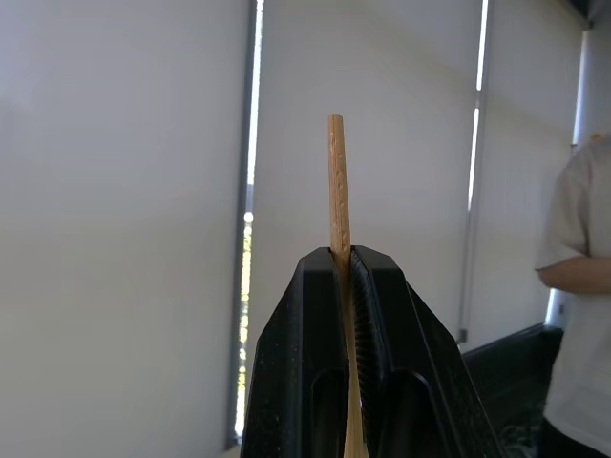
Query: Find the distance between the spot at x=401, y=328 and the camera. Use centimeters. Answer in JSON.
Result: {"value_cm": 7}
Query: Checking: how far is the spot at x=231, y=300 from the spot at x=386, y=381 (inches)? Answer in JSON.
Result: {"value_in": 28}
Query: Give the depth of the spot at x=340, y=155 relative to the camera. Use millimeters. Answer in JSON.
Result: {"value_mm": 102}
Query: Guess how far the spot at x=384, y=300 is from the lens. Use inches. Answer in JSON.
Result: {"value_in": 3}
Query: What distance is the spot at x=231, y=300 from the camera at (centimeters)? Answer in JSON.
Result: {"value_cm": 74}
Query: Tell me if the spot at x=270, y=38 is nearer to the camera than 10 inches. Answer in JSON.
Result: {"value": false}
